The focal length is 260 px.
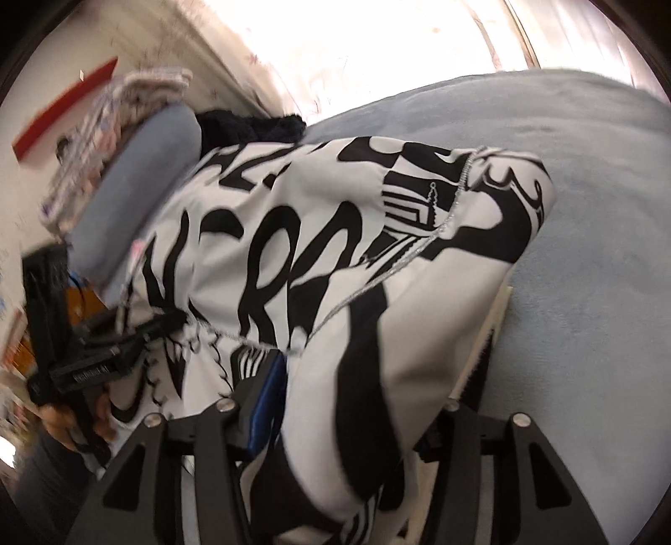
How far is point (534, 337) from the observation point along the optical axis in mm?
162

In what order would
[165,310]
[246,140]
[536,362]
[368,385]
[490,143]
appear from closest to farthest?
[368,385] → [536,362] → [165,310] → [490,143] → [246,140]

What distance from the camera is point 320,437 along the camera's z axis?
2.41 inches

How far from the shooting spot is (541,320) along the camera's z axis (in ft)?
0.542

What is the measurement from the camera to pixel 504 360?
0.557 feet

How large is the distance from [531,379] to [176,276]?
300 millimetres

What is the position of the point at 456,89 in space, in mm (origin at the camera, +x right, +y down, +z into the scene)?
(325, -539, 485)

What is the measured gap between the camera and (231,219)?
17.0 centimetres

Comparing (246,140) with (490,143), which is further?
(246,140)

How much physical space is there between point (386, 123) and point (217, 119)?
66.9cm

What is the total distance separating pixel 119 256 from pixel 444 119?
0.850 meters

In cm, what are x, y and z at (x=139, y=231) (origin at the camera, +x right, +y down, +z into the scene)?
(-53.8, -15.5, 54.1)

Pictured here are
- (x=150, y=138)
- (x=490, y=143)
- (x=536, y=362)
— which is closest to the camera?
(x=536, y=362)

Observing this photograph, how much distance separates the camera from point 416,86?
64.3cm

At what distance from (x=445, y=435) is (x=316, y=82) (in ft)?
3.513

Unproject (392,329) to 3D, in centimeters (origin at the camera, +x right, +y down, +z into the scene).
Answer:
(1.4, 1.1, 6.5)

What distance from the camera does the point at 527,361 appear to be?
0.157 metres

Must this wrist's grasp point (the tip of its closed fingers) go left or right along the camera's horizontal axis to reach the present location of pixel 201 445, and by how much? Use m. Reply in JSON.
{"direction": "left", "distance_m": 0.039}

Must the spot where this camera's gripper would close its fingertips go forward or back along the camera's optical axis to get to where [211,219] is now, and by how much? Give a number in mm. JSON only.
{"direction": "forward", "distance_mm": 46}

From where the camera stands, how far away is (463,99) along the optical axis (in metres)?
0.429

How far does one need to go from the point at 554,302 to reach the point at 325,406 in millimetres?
218

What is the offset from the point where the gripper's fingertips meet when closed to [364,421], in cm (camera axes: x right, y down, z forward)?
(0.6, -0.2, -6.9)

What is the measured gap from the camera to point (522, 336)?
17.0 centimetres

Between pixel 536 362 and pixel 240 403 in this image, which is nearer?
pixel 240 403

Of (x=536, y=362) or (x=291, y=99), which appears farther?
(x=291, y=99)

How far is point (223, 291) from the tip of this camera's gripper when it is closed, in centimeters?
9.6
